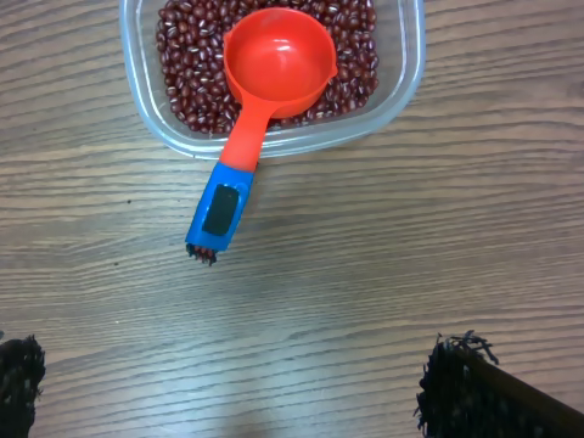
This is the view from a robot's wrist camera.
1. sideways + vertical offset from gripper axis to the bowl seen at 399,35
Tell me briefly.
8.7 centimeters right and 7.2 centimeters up to line up with the bowl seen at 399,35.
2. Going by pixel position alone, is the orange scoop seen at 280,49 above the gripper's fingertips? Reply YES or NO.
YES.
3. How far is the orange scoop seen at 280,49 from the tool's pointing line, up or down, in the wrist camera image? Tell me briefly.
6.4 centimeters up relative to the gripper axis.
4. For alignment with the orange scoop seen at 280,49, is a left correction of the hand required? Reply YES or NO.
NO
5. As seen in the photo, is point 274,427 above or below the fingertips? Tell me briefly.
In the photo, point 274,427 is below the fingertips.
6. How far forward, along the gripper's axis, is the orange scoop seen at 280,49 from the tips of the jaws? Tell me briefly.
19.6 centimeters along the approach axis.
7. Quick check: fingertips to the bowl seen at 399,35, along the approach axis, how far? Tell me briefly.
Still 16.5 centimeters.
